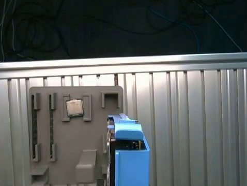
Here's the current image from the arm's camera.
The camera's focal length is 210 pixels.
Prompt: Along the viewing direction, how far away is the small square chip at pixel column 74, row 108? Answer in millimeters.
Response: approximately 441 millimeters

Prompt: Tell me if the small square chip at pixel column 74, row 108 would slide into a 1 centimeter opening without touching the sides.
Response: no

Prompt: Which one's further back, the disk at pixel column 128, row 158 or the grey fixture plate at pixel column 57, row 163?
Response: the grey fixture plate

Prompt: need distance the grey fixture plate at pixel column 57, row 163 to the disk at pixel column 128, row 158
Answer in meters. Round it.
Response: approximately 0.38 meters

